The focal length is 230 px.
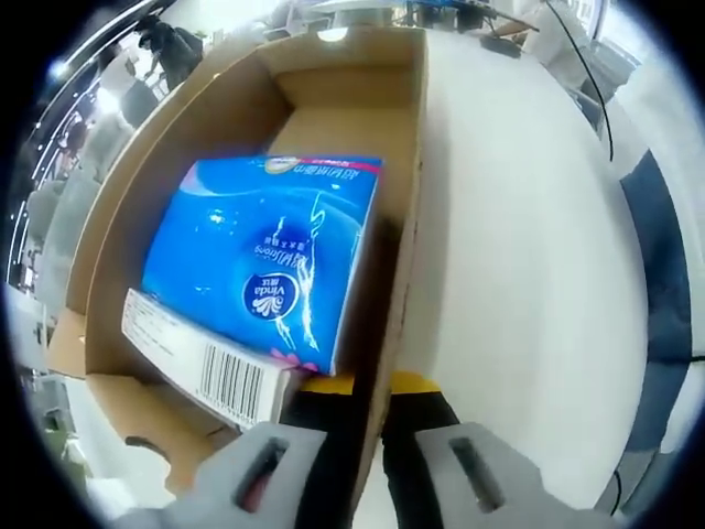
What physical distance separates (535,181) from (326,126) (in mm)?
200

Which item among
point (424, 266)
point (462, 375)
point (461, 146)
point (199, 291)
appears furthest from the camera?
point (461, 146)

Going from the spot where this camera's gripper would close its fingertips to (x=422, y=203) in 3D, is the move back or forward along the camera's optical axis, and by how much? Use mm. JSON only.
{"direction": "forward", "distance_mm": 31}

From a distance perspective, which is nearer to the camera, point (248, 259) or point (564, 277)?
point (248, 259)

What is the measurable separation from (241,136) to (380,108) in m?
0.140

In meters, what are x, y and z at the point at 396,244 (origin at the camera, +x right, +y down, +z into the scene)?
(0.019, -0.015, 0.143)

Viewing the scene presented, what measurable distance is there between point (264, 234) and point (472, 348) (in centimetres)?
12.6

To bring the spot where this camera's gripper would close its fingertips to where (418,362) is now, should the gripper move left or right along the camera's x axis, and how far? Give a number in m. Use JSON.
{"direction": "right", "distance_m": 0.033}

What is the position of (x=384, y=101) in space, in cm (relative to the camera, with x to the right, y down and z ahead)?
(2.0, -16.6, 18.8)

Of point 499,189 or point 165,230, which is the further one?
point 499,189

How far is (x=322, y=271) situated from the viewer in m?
0.081

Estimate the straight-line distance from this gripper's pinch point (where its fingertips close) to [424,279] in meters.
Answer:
0.061

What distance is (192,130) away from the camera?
11.7cm

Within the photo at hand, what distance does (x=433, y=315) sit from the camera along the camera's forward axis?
5.19 inches

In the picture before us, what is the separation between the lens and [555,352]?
0.112m

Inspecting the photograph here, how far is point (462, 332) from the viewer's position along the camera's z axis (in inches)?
4.99

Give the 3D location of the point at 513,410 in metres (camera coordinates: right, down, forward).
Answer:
(0.095, 0.090, 0.105)

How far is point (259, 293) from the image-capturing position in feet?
0.265

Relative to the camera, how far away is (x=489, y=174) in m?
0.159

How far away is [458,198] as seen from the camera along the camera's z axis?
0.154 m

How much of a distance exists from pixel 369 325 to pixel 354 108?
0.213 metres

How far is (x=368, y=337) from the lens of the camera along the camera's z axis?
12.7 centimetres

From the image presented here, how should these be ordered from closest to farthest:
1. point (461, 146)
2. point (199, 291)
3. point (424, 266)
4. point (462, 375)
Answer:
point (199, 291), point (462, 375), point (424, 266), point (461, 146)

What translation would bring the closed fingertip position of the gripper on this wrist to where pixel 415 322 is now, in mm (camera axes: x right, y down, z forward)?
(33, -19, 8)

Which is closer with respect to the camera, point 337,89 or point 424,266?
point 424,266

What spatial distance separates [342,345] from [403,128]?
0.188 metres

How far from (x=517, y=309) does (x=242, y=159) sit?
0.624 feet
